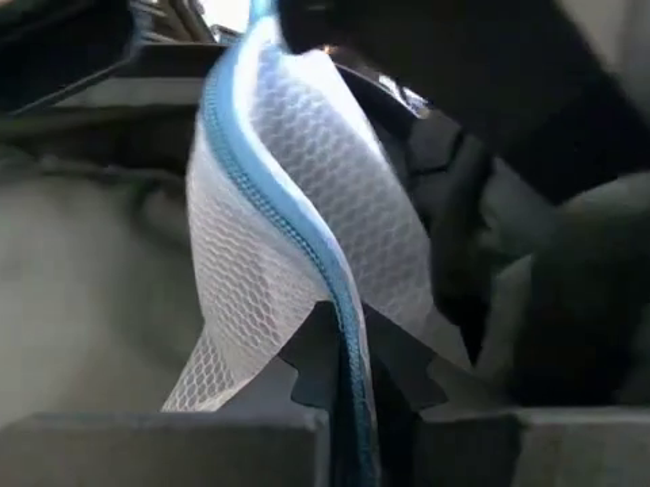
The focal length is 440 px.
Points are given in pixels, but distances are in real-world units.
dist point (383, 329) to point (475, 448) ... 1.7 inches
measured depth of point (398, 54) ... 2.3 inches
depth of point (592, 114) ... 1.9 inches
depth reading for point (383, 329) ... 3.4 inches
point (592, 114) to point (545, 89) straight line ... 0.2 inches
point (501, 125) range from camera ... 2.2 inches
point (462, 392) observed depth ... 2.5 inches
